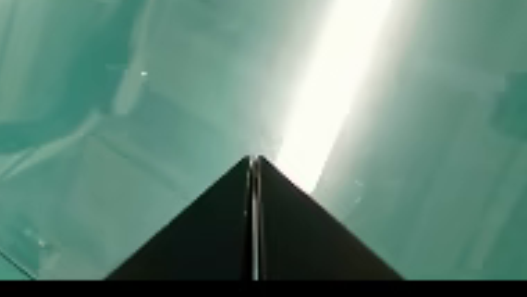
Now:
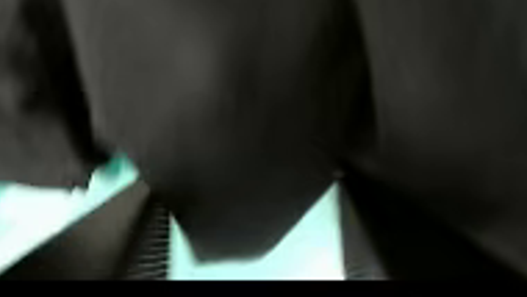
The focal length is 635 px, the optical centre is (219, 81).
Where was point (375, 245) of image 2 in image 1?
on the gripper
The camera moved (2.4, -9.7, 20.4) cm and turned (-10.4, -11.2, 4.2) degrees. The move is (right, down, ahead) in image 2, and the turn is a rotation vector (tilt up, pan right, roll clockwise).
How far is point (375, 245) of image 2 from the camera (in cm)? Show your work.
In image 1: it moves with the camera, so can't triangulate
Depth by eye ≈ 13.0 cm
